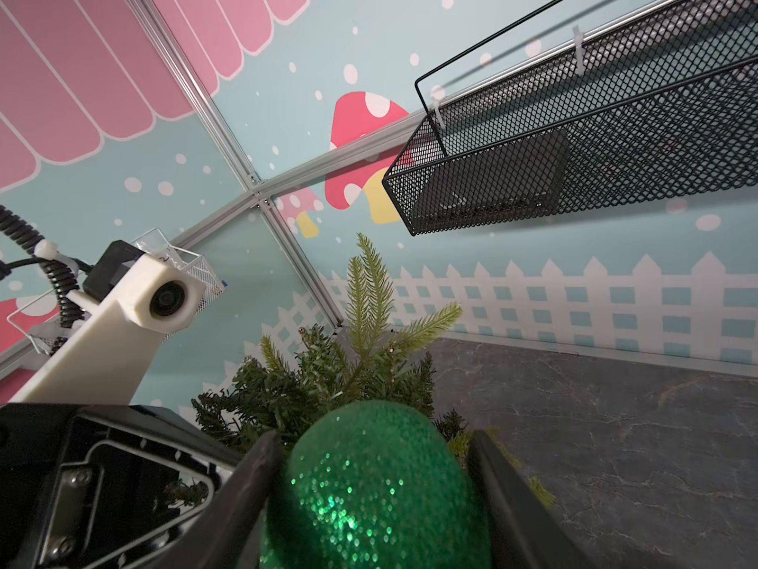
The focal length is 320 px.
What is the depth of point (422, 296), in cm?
73.9
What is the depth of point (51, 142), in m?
0.55
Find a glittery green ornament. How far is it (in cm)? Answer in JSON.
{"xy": [374, 500], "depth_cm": 6.7}
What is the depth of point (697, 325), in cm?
45.0
